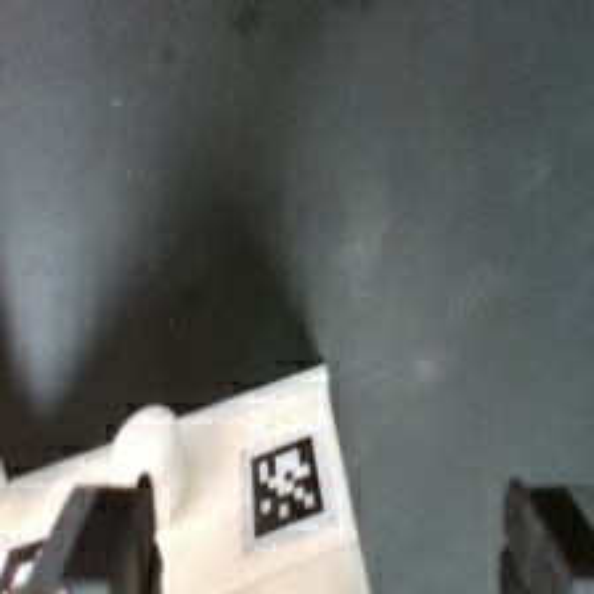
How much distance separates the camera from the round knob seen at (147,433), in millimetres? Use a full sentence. From the viewpoint of this photo, the round knob seen at (147,433) is 119 millimeters away.
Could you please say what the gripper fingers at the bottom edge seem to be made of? They seem to be made of dark plastic or rubber.
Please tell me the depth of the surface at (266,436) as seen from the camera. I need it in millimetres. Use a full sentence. The surface at (266,436) is at a depth of 140 millimeters.
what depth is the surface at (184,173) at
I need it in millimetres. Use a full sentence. Looking through the camera, the surface at (184,173) is about 131 millimeters away.
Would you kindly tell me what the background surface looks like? It is a plain, dark grey surface with some faint marks and shadows.
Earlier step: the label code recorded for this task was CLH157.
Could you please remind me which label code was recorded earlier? CLH157
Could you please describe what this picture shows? A white, box-like object with a rounded white knob and black-and-white square markers sits at the lower left against a dark grey surface, with dark gripper fingers at the bottom corners.
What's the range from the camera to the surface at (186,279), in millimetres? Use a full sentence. From where the picture was taken, the surface at (186,279) is about 140 millimeters away.
